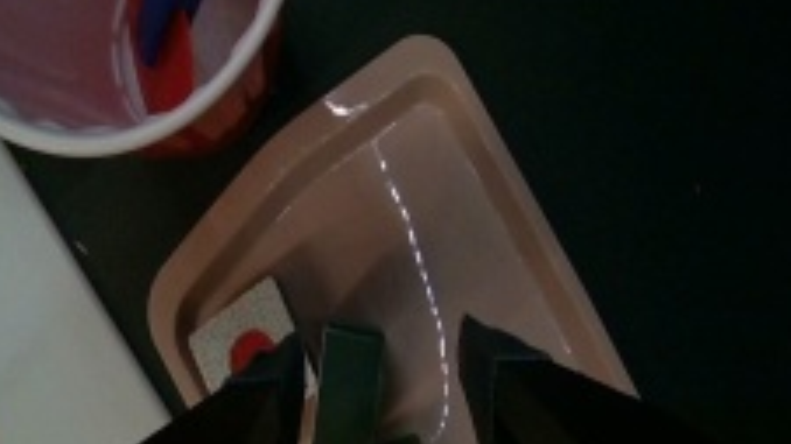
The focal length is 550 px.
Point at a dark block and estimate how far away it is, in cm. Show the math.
Location: (355, 389)
Endpoints: (320, 396), (379, 402)
Span in the image = sqrt((379 - 320)^2 + (402 - 396)^2) = 59 px
Physical span: about 2.1 cm
Distance from the camera = focal length * physical span / span in the image = 550 * 2.1 / 59 = 19.6 cm
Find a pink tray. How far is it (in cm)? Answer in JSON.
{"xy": [435, 159], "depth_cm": 22.0}
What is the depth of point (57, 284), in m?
0.216
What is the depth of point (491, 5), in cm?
22.3
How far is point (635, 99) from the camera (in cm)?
22.5
